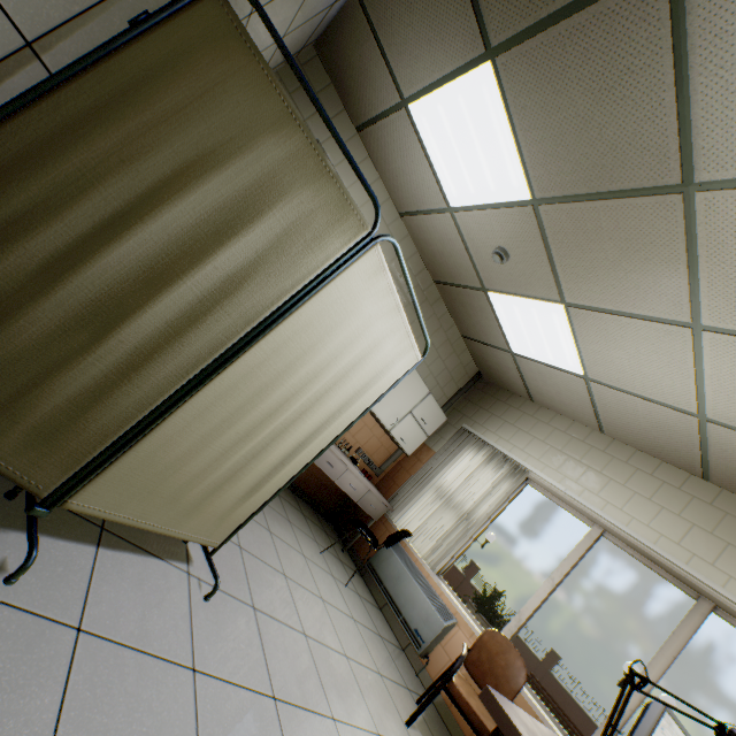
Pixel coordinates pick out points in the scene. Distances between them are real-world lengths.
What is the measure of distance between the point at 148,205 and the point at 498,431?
16.2 feet

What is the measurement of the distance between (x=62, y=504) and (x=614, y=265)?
3396 mm

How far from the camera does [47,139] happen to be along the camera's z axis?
1.07 meters

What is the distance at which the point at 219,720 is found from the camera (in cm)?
139

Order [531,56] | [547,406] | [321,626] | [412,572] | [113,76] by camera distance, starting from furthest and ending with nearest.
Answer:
[547,406]
[412,572]
[321,626]
[531,56]
[113,76]

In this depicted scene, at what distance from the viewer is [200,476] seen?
1619 millimetres

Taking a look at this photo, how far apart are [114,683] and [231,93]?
1941mm

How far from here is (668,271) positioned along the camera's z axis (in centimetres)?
239

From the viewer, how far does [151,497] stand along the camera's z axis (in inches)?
59.8

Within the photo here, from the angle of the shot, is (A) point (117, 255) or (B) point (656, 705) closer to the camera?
(A) point (117, 255)

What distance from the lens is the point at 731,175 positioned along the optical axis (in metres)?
1.81

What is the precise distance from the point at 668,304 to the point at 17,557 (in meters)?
3.66

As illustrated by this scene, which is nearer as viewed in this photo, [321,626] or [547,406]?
[321,626]

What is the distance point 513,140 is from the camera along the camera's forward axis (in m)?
2.61

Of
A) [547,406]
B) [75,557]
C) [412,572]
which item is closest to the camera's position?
[75,557]

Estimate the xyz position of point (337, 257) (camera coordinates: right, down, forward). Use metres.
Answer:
(-0.12, -0.44, 1.47)

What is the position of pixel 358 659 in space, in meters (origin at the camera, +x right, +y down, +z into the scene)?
(-0.07, 2.21, 2.79)

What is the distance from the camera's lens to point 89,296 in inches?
46.7

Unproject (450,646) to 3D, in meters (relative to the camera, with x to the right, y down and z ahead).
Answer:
(0.82, 2.78, 3.67)

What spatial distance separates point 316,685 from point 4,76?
2935 mm

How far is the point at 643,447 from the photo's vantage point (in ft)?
12.9

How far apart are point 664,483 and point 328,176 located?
4332 mm
